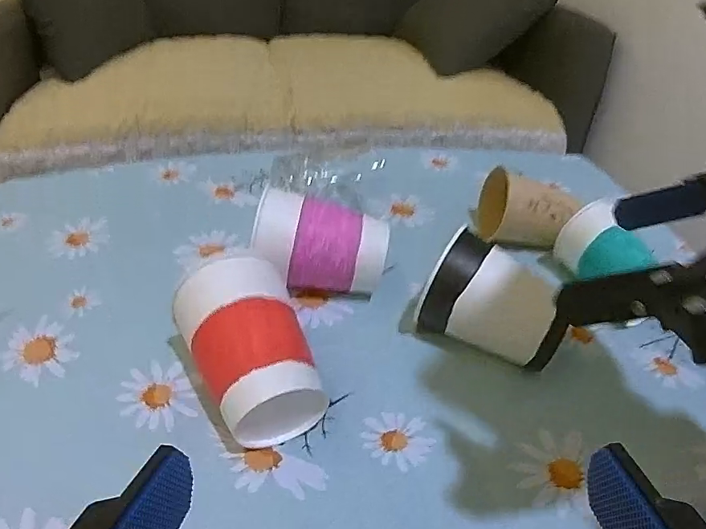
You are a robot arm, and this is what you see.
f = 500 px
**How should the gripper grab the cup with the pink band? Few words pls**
Gently, so it doesn't crush

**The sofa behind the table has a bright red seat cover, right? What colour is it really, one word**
Yellow

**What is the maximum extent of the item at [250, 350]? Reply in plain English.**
The overall length of the item at [250, 350] works out to 0.106 metres.

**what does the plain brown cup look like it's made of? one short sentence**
It looks like brown paper or cardboard.

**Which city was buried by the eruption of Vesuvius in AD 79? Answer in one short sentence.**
Pompeii was buried by the eruption.

